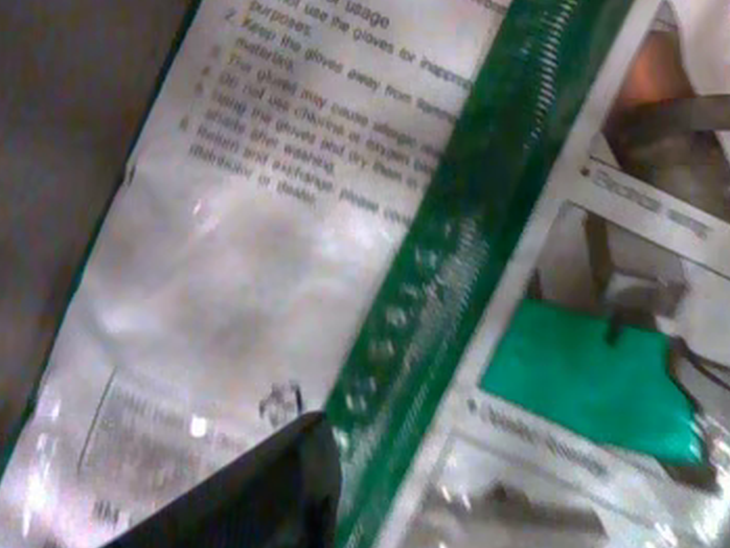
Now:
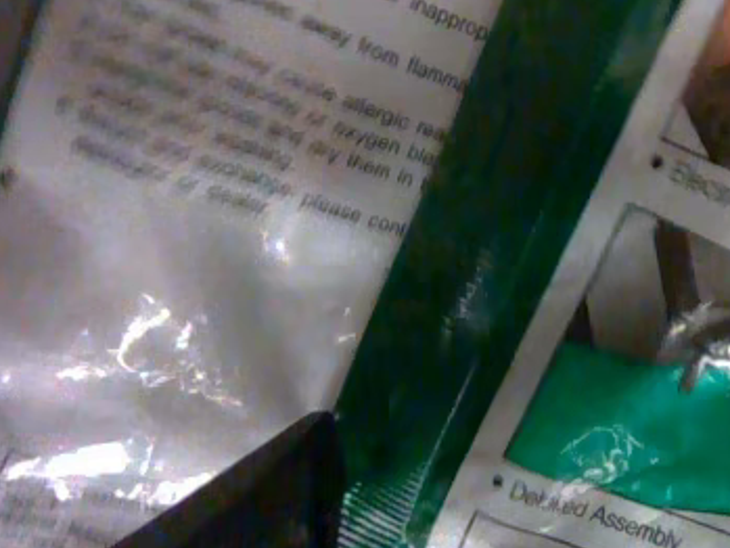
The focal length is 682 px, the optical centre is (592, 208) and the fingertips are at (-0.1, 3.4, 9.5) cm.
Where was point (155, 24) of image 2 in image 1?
[254, 72]
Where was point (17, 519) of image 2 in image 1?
[113, 425]
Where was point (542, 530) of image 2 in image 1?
[506, 449]
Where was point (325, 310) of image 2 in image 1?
[352, 274]
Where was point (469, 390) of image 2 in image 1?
[453, 334]
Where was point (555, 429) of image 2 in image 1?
[517, 366]
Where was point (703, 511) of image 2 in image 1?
[627, 447]
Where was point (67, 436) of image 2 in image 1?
[159, 362]
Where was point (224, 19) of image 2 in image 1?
[298, 71]
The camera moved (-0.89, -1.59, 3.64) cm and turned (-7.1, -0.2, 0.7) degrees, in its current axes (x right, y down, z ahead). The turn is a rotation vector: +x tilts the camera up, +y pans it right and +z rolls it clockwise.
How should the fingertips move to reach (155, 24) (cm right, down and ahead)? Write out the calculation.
In image 1: (254, 72)
Lens distortion: small
Without the rotation = (254, 72) rotated by (7.1, 0.2, -0.7) degrees = (244, -14)
Shift in x = 244 − 155 = 89 px
Pixels from centre = 244 − 592 = -348 px
Depth = (focal length × move right − pixels from centre × move ahead) ÷ shift = (682 × (-0.89) − (-348) × 3.64) ÷ 89 = (-606.98 − (-1266.72)) ÷ 89 = 659.74 ÷ 89 = 7.4 cm
Right of the camera = (x − centre x) × depth ÷ focal length = (155 − 592) × 7.4 ÷ 682 = -4.7 cm
Down from the camera = (y − centre y) × depth ÷ focal length = (24 − 208) × 7.4 ÷ 682 = -2.0 cm
Offset = (right, down, depth) − fingertips = (-4.7, -2.0, 7.4) − (-0.1, 3.4, 9.5) = (-4.6, -5.4, -2.1) cm
If I closed now, would that point be between the fingertips? no
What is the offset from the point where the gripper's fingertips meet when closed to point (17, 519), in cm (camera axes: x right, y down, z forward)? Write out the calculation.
In image 1: (113, 425)
Lens distortion: small
Without the rotation = (113, 425) rotated by (7.1, 0.2, -0.7) degrees = (133, 340)
Shift in y = 340 − 519 = -179 px
Pixels from centre = 340 − 208 = 132 px
Depth = (focal length × move down − pixels from centre × move ahead) ÷ shift = (682 × (-1.59) − 132 × 3.64) ÷ (-179) = (-1084.38 − 480.48) ÷ (-179) = -1564.86 ÷ (-179) = 8.7 cm
Right of the camera = (x − centre x) × depth ÷ focal length = (17 − 592) × 8.7 ÷ 682 = -7.3 cm
Down from the camera = (y − centre y) × depth ÷ focal length = (519 − 208) × 8.7 ÷ 682 = 4.0 cm
Offset = (right, down, depth) − fingertips = (-7.3, 4.0, 8.7) − (-0.1, 3.4, 9.5) = (-7.2, 0.6, -0.8) cm
If I closed now, would that point be between the fingertips? no
